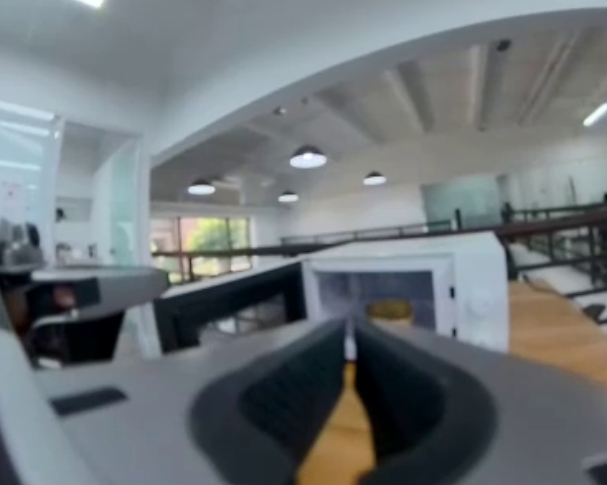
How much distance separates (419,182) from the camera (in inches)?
203.81

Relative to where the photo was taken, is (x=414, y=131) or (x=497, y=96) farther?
(x=414, y=131)

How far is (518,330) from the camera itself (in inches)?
19.17

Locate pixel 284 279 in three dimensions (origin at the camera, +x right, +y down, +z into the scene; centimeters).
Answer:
(-3.9, 7.6, 51.9)

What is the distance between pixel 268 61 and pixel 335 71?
2.202 ft

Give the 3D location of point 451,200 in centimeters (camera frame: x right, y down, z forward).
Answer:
(334.0, -88.7, 494.1)

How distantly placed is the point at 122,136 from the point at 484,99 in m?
6.236

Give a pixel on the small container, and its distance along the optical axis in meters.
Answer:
(388,314), 0.600 meters

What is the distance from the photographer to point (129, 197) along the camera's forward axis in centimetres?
279.8

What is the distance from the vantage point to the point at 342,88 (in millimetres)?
3908

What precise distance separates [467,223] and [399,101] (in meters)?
3.117

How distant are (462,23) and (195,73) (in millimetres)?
2705

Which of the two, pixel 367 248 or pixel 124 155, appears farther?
pixel 124 155

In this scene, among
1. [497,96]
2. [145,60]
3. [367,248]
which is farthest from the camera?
[497,96]

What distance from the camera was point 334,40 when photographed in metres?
1.357

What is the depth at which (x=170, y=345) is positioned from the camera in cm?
30.1

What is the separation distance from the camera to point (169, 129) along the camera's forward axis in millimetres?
2642

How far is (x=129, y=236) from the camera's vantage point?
2.812 m
